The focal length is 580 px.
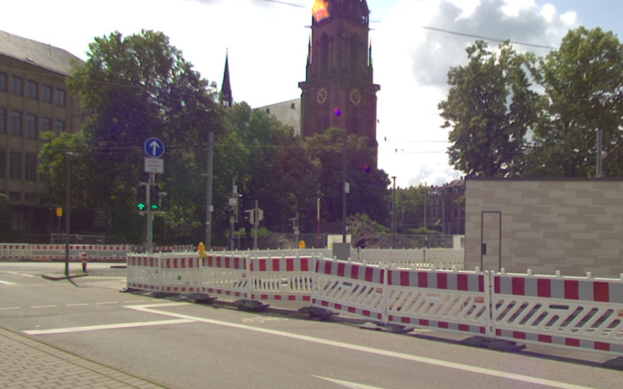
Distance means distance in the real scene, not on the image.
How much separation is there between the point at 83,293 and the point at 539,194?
1337 cm

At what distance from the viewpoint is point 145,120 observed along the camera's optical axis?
177 ft

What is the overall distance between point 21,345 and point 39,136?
6782cm

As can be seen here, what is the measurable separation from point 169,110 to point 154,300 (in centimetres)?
4768

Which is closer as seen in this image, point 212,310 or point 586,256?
point 586,256

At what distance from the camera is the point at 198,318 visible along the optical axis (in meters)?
11.6

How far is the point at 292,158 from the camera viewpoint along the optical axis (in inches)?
2596

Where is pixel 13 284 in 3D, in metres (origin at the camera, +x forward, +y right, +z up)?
(21.36, -10.07, -3.03)

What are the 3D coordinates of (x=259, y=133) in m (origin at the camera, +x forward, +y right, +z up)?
(65.07, -5.43, 6.43)

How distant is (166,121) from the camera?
5838 centimetres

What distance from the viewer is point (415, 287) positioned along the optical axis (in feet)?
30.3

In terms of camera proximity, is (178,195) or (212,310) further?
(178,195)

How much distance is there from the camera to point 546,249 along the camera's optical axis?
40.0 feet

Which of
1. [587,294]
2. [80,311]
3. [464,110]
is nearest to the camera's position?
[587,294]

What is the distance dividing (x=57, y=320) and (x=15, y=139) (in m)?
62.4

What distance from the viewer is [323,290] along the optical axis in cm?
1785

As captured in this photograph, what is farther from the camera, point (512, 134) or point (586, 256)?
point (512, 134)

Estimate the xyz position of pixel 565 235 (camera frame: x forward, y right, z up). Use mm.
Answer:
(12119, 5615, -864)

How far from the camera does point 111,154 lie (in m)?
57.6

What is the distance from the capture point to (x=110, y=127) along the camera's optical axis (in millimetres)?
55808

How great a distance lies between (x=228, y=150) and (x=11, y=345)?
2008 inches

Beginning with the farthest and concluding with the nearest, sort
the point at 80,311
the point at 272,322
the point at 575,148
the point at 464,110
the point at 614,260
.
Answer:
the point at 464,110, the point at 575,148, the point at 80,311, the point at 614,260, the point at 272,322

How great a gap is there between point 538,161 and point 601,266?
123ft
